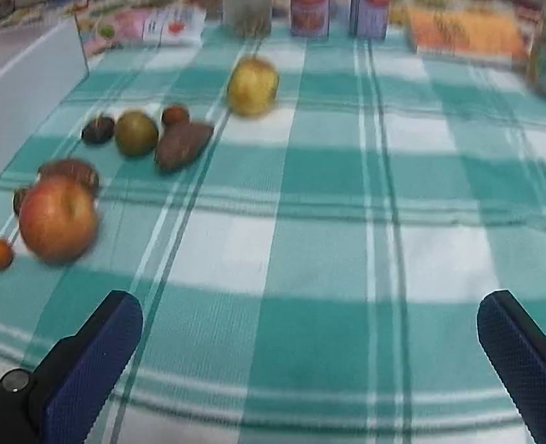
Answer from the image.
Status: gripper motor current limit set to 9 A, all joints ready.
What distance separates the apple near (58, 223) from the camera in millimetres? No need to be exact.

273 mm

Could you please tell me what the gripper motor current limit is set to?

9 A

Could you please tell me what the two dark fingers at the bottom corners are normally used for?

Gripping and picking up objects

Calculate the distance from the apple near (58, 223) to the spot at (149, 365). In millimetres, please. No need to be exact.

126 mm

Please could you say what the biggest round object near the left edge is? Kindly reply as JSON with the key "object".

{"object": "round red and yellow fruit"}

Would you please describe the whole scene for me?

A table is covered with a teal and white checked cloth, with several fruit-like items scattered on its left side and a yellow one further back. Some jars and packages stand along the far edge. Two dark gripper fingers are visible at the bottom corners, with nothing held between them.

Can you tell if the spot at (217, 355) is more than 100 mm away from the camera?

Yes

